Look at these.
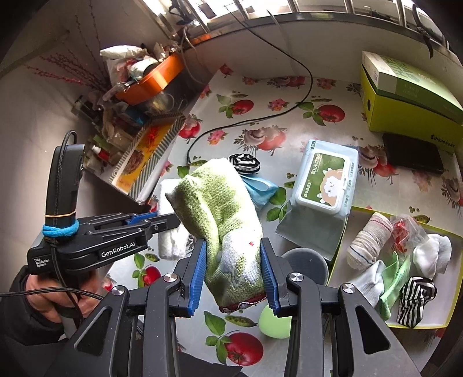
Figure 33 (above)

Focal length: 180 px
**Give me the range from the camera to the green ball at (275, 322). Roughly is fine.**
173 millimetres

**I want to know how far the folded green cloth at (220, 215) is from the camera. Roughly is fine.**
126 millimetres

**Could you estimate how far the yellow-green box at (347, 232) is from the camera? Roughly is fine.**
225 millimetres

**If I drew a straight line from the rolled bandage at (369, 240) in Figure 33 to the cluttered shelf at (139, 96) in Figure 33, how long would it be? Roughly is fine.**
736 millimetres

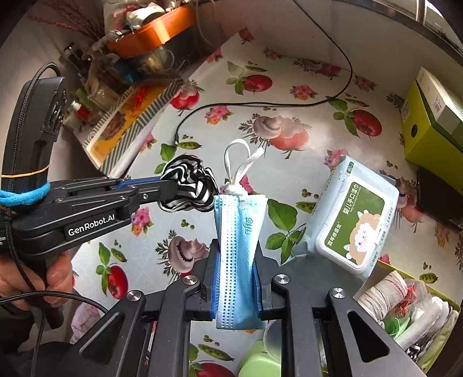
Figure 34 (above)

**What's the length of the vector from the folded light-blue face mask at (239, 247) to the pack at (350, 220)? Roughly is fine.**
130 millimetres

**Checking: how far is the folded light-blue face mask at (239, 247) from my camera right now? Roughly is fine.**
99 millimetres

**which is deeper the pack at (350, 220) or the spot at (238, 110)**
the spot at (238, 110)

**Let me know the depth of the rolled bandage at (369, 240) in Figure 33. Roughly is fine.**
177 millimetres

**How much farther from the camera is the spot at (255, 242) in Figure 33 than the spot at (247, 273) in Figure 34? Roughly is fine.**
22 millimetres

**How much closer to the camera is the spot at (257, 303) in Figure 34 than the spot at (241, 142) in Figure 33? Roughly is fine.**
337 millimetres

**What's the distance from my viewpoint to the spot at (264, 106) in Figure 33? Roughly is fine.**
433 millimetres

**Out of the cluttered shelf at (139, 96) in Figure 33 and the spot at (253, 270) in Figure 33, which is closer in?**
the spot at (253, 270) in Figure 33

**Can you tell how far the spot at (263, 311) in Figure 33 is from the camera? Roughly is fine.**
185 millimetres

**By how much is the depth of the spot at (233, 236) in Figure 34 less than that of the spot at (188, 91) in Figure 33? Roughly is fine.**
503 millimetres

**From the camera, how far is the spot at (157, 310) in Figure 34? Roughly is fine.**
61 millimetres

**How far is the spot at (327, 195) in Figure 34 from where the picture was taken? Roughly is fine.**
188 millimetres

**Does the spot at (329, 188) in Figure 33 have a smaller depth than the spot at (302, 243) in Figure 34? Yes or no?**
no

